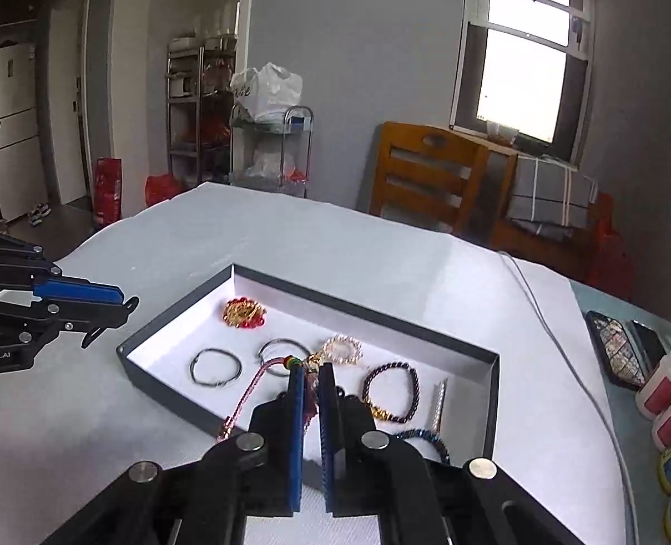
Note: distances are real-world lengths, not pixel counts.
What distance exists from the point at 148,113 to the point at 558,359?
269.3 cm

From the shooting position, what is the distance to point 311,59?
3.994 feet

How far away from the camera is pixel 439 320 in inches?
15.47

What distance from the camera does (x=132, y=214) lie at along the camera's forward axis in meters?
2.222

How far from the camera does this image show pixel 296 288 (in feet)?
1.140

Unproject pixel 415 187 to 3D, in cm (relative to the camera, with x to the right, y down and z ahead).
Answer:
(31.5, -33.3, 128.4)

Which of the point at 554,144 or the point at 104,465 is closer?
the point at 104,465

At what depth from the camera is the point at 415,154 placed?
1.236 m

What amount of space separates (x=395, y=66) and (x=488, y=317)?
3.684 feet

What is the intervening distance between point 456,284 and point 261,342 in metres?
0.292

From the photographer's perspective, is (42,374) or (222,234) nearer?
(42,374)

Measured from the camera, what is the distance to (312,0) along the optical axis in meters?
1.097

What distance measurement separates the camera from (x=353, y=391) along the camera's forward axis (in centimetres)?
28.3

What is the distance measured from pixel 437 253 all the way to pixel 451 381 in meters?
0.282

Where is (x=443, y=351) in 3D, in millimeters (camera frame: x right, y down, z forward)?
(104, 74, 309)

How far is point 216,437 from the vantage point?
0.225 m

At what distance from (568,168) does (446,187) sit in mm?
465

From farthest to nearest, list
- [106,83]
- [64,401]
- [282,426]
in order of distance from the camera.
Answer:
[106,83] > [64,401] > [282,426]

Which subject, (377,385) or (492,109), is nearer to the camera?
(377,385)

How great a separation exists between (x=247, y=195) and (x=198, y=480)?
677mm

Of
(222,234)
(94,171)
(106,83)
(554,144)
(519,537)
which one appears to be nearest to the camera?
(519,537)

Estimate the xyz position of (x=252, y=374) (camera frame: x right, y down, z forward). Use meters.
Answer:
(-0.073, 0.090, 0.285)

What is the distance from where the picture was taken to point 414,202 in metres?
1.248
